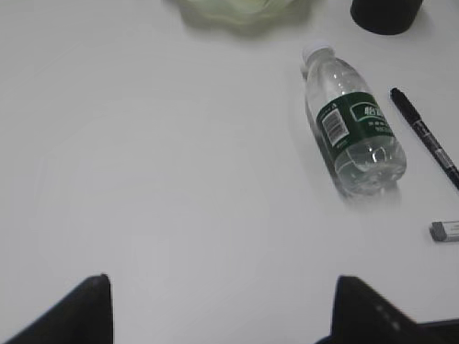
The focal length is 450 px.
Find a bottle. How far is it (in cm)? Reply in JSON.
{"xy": [354, 130], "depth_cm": 40.1}
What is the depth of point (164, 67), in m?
0.51
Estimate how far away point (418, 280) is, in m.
0.38
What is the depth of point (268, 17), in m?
0.56
